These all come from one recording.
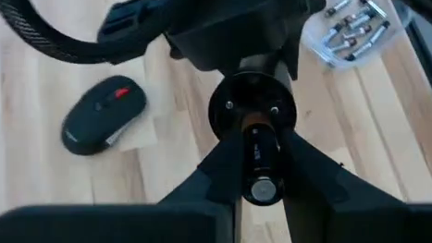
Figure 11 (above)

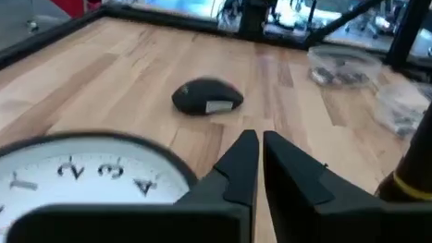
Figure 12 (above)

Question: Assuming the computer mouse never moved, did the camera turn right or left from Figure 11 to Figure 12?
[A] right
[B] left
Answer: [B] left

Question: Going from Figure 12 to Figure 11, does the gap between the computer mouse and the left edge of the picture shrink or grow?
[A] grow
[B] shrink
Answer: [B] shrink

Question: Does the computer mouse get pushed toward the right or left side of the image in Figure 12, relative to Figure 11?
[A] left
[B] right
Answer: [B] right

